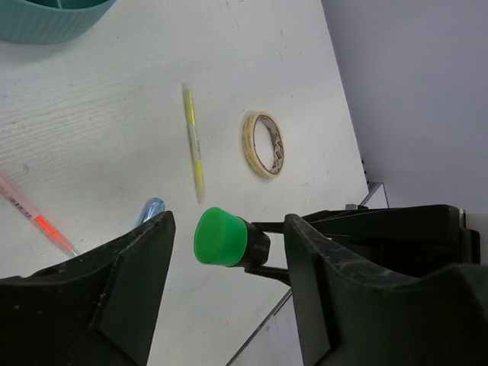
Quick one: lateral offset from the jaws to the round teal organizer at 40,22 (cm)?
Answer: 14.1 to the left
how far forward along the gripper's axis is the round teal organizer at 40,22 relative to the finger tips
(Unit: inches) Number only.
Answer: 5.8
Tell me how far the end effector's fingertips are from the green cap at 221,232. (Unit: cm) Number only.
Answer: 1.2
